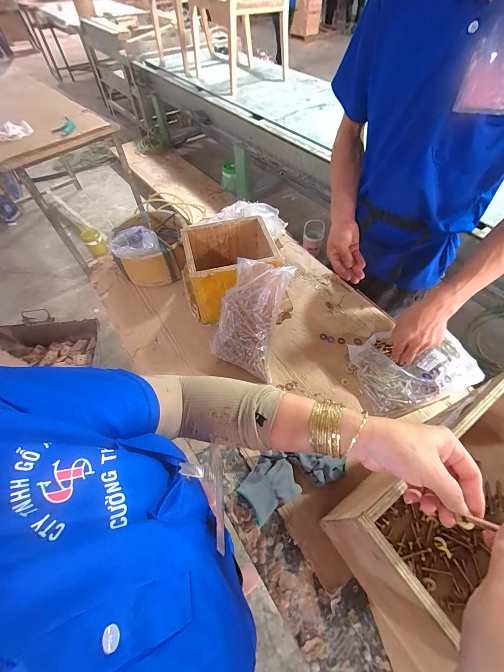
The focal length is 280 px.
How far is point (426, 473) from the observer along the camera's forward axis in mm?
242

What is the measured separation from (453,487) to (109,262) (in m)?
0.971

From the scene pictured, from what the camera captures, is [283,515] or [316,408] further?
[283,515]

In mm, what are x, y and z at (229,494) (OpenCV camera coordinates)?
(-43, 300, 530)

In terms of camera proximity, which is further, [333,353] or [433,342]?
[333,353]

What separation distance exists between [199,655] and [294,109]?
2.571 m

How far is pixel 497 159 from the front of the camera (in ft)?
1.652

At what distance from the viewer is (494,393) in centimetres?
37.8

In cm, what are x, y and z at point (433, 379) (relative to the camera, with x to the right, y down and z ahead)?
(37.4, 9.1, 58.0)

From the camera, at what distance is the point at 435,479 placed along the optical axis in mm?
241

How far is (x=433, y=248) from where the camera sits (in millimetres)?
670

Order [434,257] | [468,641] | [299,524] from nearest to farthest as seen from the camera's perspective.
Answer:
[468,641], [299,524], [434,257]

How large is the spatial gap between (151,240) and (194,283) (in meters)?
0.268

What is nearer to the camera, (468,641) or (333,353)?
(468,641)

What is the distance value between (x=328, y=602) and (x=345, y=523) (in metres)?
0.207

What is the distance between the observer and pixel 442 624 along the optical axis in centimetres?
25.5

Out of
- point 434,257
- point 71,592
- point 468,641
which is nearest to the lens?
point 71,592

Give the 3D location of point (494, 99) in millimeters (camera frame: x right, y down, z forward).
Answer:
(388, -379, 451)

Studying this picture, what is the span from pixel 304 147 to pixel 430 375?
1.572m

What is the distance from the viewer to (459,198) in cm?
57.5

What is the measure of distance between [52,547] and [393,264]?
812 mm

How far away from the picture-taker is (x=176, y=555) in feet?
0.688

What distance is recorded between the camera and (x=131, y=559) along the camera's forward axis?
18.6 cm
